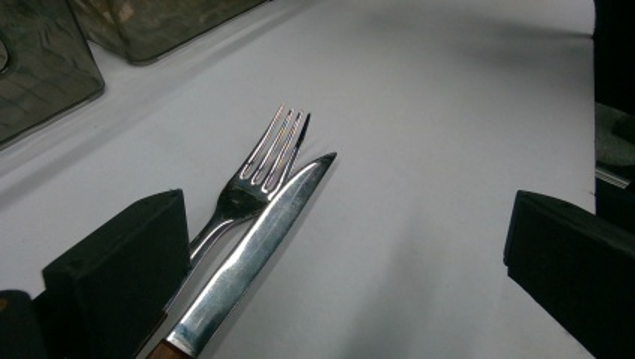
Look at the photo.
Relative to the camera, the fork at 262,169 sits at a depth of 16 cm.
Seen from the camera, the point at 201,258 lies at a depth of 13 cm.
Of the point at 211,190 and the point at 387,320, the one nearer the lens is the point at 387,320.
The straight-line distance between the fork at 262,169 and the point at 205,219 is 4 cm.
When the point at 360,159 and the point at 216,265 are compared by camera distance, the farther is the point at 360,159.
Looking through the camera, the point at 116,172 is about 15 cm away.
